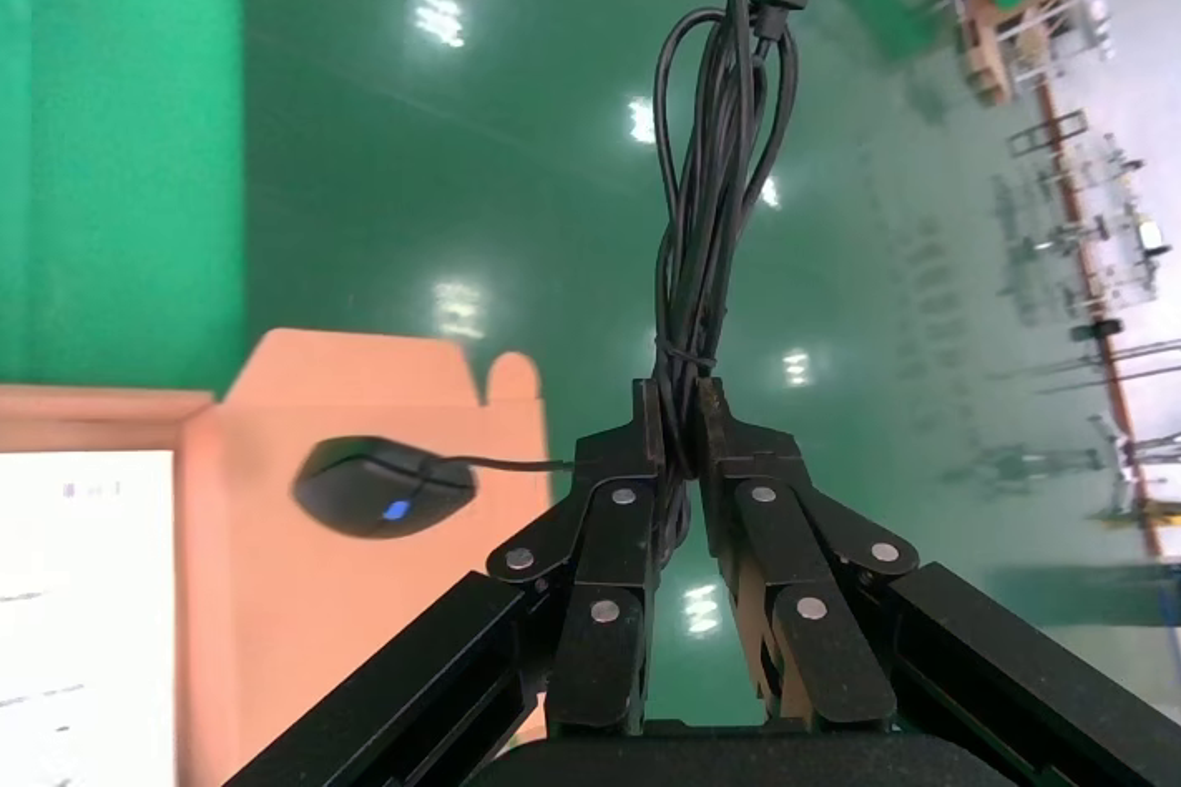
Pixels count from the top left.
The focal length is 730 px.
- How long would the black mouse be if I held it up to a ruler?
- 0.108 metres
- Range to the black mouse?
- 0.431 metres
